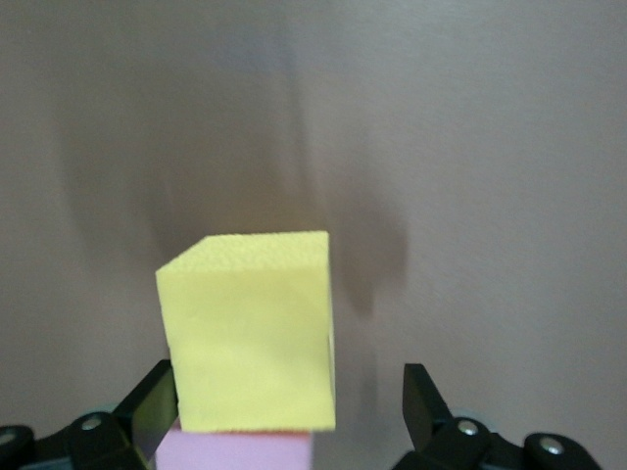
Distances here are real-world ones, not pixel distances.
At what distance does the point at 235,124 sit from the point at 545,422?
21.8 cm

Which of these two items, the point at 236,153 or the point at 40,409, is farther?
the point at 40,409

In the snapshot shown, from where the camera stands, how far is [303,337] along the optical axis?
4.99 inches

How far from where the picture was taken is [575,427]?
19.7cm

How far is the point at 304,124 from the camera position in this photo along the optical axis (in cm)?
17.5

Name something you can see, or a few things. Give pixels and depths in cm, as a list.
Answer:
- pink cube (235, 453): 14.1 cm

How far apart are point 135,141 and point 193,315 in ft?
0.33

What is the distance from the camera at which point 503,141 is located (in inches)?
6.76

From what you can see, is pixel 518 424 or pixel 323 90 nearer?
pixel 323 90

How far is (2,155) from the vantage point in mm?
186

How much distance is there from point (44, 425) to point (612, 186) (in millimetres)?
321

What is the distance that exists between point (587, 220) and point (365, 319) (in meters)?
0.11

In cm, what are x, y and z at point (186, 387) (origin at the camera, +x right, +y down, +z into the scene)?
(-4.6, 5.2, 13.2)

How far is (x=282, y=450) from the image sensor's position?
140 millimetres

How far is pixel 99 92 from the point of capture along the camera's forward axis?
0.581ft

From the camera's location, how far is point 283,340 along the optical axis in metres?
0.13

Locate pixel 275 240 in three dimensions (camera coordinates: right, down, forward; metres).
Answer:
(-0.018, 0.001, 0.171)
